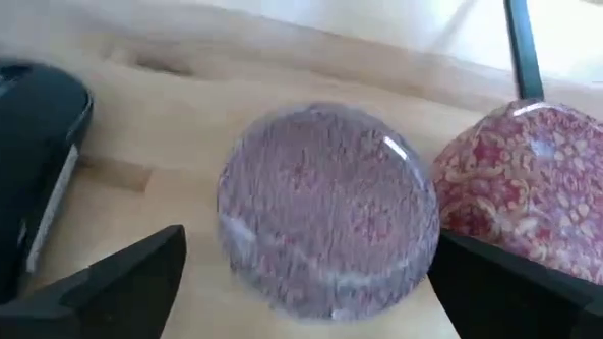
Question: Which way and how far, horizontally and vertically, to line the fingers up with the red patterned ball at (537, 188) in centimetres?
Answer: Right by 6.1 cm, then up by 2.3 cm

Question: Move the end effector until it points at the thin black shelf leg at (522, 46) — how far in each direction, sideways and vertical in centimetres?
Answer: Right by 12.4 cm, then up by 6.4 cm

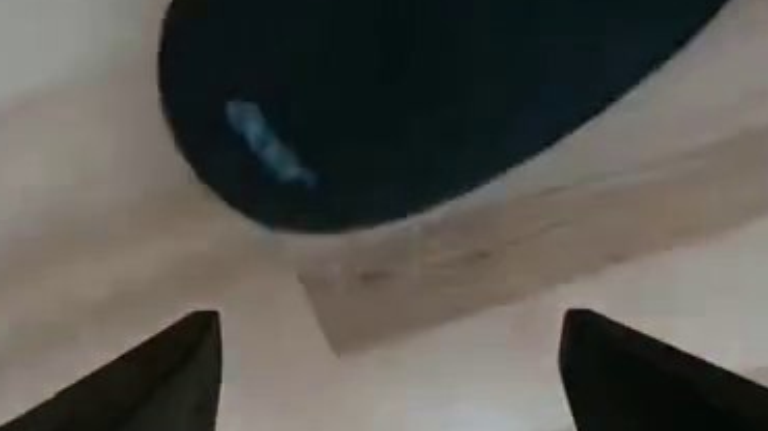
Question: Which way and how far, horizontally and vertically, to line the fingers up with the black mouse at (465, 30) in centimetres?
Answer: Right by 1.0 cm, then up by 4.8 cm

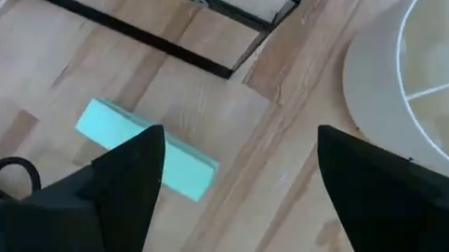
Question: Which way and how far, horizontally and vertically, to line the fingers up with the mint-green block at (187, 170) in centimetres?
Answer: Left by 3.0 cm, then down by 7.4 cm

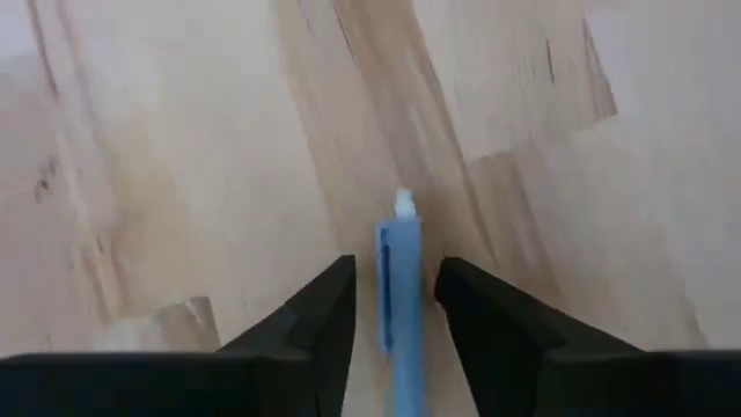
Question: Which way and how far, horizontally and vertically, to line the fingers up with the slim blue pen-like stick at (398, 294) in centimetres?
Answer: Left by 0.2 cm, then down by 0.7 cm

